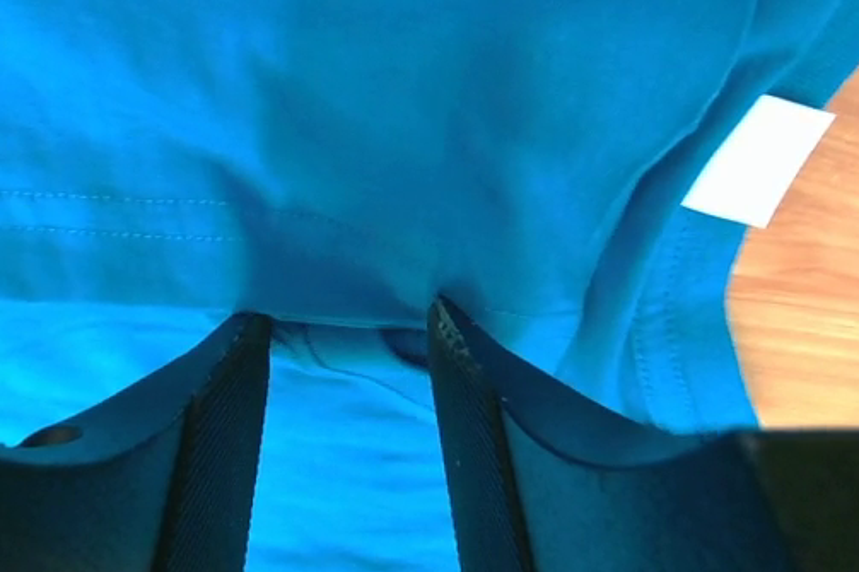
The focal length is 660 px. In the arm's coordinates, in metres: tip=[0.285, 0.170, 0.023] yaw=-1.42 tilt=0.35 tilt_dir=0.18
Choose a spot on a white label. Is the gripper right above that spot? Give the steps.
White label: at (757, 161)
Where the gripper would land: (349, 319)
Error right in the image: about 0.082 m
Error up in the image: about 0.038 m
Image right, in the arm's axes = (cos(yaw), sin(yaw)) = (cos(-1.42), sin(-1.42)) = (0.150, -0.989)
Image up, in the arm's axes = (-sin(yaw), cos(yaw)) = (0.989, 0.150)
Move = error right * image right + error up * image up = 0.082 * (0.150, -0.989) + 0.038 * (0.989, 0.150) = (0.050, -0.075) m
New position = tip + move = (0.285, 0.170) + (0.050, -0.075) = (0.335, 0.095) m
Length of the move = sqrt(0.050^2 + (-0.075)^2) = 0.090 m
Lined up (within 0.02 m)? 0.090 >= 0.02, so no
